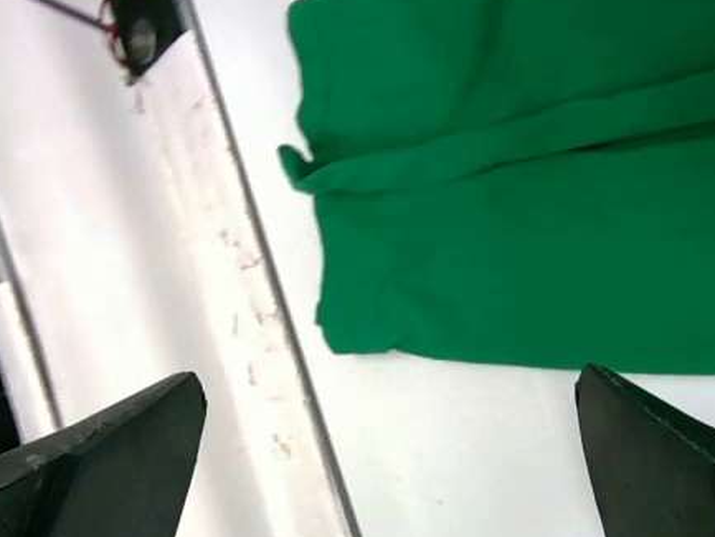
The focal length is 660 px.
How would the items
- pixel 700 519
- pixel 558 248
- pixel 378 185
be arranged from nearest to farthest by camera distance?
pixel 700 519
pixel 558 248
pixel 378 185

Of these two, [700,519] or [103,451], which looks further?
[103,451]

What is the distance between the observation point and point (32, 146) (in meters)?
0.69

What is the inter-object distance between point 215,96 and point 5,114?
15.24 inches

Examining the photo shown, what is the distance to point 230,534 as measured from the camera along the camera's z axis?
1.769 feet

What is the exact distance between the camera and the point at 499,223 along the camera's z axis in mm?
300

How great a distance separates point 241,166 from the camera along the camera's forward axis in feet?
1.47

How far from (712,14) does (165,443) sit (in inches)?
8.98

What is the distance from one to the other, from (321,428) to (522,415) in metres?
0.16

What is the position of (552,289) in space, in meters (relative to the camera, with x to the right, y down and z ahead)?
(0.087, 0.010, 0.286)

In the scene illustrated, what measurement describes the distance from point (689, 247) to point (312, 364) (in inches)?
9.75

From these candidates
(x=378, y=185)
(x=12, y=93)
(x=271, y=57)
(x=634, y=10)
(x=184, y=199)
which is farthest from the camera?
(x=12, y=93)

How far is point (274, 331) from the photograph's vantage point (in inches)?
17.30

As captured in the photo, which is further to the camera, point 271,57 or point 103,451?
point 271,57

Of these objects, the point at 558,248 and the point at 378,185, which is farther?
the point at 378,185

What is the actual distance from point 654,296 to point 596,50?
0.10m

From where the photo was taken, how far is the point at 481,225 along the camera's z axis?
307 mm

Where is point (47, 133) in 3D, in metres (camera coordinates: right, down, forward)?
(-0.298, -0.130, 0.659)

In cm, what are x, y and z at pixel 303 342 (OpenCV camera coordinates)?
(-3.5, 4.8, 42.6)

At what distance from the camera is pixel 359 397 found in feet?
1.29

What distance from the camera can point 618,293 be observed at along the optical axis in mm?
264

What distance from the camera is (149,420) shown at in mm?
121

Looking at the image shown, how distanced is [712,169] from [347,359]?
23.3cm
